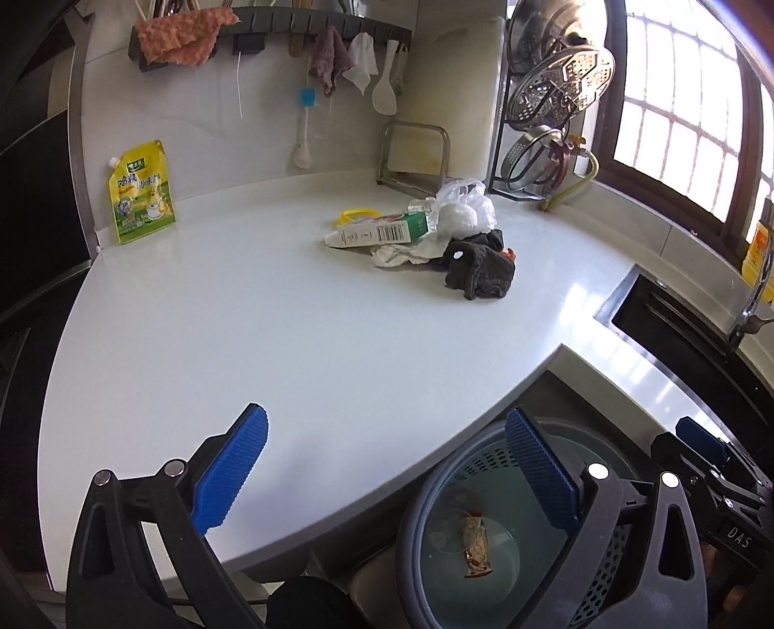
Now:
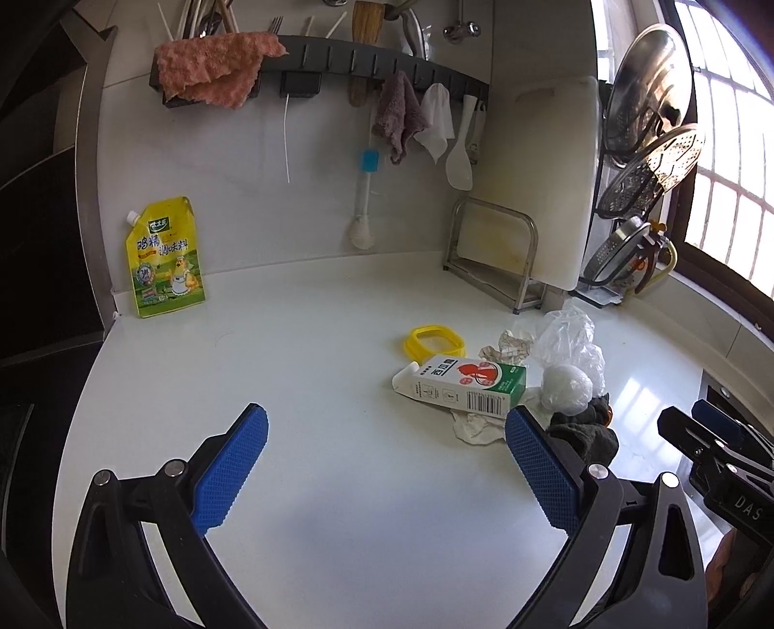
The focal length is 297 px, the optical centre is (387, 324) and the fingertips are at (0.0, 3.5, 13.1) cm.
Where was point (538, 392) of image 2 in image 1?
[437, 228]
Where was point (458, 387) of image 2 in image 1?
[370, 226]
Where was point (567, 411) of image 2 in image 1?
[459, 235]
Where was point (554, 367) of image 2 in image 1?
[444, 205]
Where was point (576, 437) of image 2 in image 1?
[467, 249]
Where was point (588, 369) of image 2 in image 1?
[474, 206]
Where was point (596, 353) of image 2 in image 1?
[484, 199]
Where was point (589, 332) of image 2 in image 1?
[479, 189]
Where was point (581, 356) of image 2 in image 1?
[468, 199]
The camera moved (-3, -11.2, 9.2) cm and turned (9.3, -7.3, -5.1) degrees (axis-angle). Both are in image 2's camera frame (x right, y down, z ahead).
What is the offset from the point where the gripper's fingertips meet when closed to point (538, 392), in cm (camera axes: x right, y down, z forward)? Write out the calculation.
Same point in image 1: (437, 228)
Lens distortion: too large to triangulate
Depth ≈ 24.9 cm
Right of the camera ≈ 14.2 cm
Down from the camera ≈ 6.4 cm
From the fingertips = (right, down, depth) − fingertips = (14.2, 6.4, 24.9) − (0.0, 3.5, 13.1) = (14.2, 2.9, 11.8) cm
Is that point where the fingertips would close? no
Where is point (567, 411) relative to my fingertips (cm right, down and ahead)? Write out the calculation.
Same point in image 1: (459, 235)
Lens distortion: too large to triangulate
Depth ≈ 20.8 cm
Right of the camera ≈ 15.1 cm
Down from the camera ≈ 7.4 cm
From the fingertips = (right, down, depth) − fingertips = (15.1, 7.4, 20.8) − (0.0, 3.5, 13.1) = (15.1, 3.9, 7.7) cm
Is that point where the fingertips would close? no
